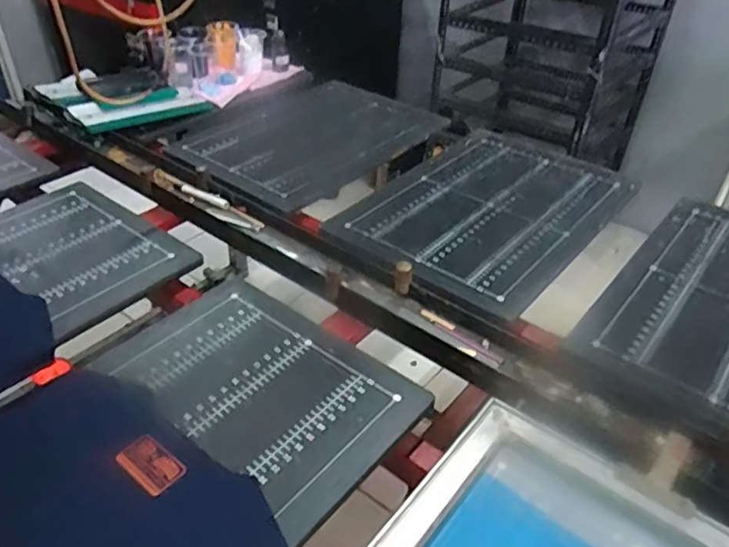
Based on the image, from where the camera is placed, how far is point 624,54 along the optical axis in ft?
6.28

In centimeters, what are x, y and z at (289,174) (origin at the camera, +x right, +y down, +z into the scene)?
(-15.8, -20.7, 125.5)

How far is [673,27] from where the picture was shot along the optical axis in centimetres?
223.3

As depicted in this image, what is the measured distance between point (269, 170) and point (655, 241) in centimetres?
75.6

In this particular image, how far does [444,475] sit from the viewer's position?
67.2 centimetres

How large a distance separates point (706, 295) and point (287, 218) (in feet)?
2.36

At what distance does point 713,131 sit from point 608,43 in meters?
0.80

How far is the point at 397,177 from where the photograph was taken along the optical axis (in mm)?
1223

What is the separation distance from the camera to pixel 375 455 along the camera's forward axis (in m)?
0.73

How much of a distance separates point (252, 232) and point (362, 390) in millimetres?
404

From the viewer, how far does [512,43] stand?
2.37 meters

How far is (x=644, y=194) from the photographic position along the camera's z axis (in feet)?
7.92

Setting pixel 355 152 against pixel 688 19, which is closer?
pixel 355 152

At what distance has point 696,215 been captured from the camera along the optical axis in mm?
1163

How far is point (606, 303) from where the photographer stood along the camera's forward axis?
957 mm

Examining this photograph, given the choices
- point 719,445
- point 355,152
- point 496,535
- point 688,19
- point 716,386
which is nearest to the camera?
point 496,535

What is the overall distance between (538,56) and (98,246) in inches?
76.29

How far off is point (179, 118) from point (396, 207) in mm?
608

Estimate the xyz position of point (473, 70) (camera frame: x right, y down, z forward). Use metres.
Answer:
(0.426, -0.793, 2.370)

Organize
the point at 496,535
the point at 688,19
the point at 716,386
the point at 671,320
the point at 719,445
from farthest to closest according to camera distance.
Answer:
1. the point at 688,19
2. the point at 671,320
3. the point at 716,386
4. the point at 719,445
5. the point at 496,535

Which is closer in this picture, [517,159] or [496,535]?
[496,535]

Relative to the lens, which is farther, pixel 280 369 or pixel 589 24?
pixel 589 24

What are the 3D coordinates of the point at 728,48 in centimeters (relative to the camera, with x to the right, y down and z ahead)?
(127.0, -78.6, 215.1)
